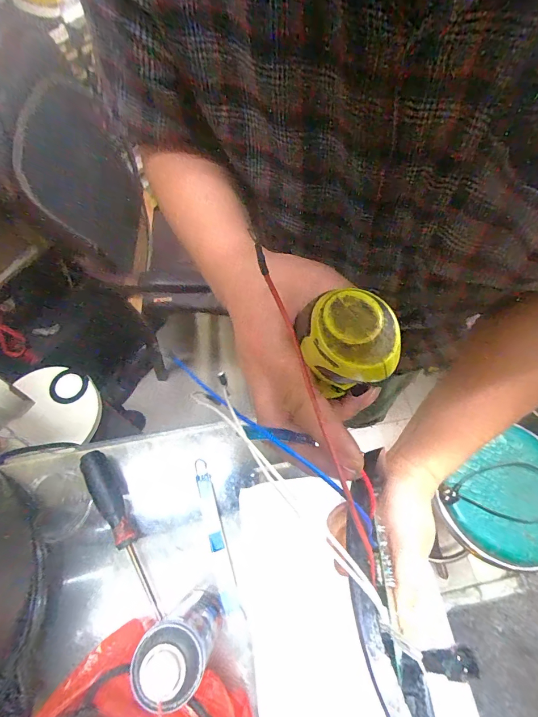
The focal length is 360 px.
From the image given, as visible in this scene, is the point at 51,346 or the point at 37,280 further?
the point at 51,346

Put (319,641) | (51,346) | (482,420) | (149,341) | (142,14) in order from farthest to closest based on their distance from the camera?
1. (149,341)
2. (51,346)
3. (319,641)
4. (482,420)
5. (142,14)

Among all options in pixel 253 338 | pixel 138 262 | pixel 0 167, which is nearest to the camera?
pixel 253 338

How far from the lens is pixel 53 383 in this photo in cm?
98.8

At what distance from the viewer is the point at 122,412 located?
1514 millimetres

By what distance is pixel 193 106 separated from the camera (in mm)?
287

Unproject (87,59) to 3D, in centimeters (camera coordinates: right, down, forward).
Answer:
(-49.0, -80.6, 95.8)

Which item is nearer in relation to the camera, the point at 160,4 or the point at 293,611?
the point at 160,4

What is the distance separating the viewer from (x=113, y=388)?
1490 millimetres

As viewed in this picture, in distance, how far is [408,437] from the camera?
358 millimetres

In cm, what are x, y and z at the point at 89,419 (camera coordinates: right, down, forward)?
(-58.0, 19.8, 115.2)

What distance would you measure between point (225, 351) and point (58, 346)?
640 millimetres

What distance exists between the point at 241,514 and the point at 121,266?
107.6cm

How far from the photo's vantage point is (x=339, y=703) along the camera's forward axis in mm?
362

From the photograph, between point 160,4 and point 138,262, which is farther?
point 138,262

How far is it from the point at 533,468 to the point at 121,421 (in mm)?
1406

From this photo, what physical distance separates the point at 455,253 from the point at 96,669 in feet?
1.627

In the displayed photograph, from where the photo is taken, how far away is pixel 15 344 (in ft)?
3.715

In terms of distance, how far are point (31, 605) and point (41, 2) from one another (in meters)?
1.249

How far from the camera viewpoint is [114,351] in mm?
1504

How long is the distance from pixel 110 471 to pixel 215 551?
15.2 cm

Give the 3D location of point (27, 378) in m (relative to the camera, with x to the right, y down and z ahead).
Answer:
(-0.680, 0.057, 1.001)

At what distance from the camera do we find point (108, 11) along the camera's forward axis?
253 mm
